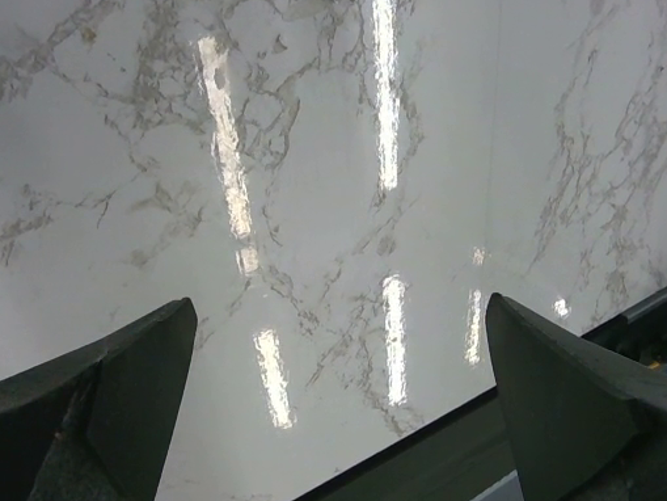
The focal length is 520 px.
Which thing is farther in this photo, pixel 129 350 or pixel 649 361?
pixel 649 361

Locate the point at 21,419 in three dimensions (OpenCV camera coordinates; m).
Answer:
(-0.043, 0.023, 0.071)

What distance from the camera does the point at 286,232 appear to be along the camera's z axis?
25.6 centimetres

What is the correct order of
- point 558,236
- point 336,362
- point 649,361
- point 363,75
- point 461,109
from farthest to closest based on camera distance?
point 649,361 > point 558,236 > point 336,362 > point 461,109 > point 363,75

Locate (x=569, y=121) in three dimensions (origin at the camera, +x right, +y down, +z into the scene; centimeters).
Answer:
(15.5, -8.5, 33.1)

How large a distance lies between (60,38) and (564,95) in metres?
0.280

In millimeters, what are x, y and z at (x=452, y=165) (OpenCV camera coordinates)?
(69, -49, 295)

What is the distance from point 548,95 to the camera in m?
0.312

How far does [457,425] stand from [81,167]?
33.5 cm

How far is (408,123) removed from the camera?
26.7 cm

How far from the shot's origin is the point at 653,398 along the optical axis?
7.7 centimetres

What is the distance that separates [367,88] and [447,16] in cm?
5.6

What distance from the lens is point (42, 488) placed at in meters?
0.076

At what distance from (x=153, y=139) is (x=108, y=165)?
0.020 m

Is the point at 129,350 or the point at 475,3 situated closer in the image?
the point at 129,350

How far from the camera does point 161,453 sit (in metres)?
0.125

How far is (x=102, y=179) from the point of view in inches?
7.97

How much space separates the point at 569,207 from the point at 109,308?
0.312 m

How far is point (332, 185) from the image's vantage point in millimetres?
258

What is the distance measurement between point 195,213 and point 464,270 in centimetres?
18.6

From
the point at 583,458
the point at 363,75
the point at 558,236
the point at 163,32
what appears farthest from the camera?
the point at 558,236

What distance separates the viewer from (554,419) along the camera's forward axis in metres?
0.101

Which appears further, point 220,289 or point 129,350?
point 220,289
